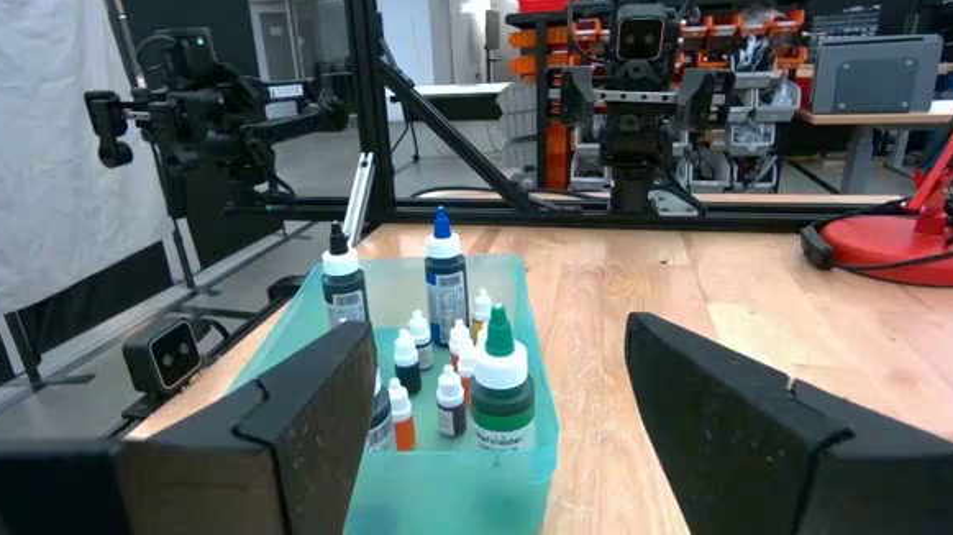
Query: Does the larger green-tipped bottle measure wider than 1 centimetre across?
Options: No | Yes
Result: Yes
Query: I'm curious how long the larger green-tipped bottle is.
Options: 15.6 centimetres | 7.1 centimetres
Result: 7.1 centimetres
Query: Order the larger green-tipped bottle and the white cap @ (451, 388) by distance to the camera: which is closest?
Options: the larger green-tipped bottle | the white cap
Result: the larger green-tipped bottle
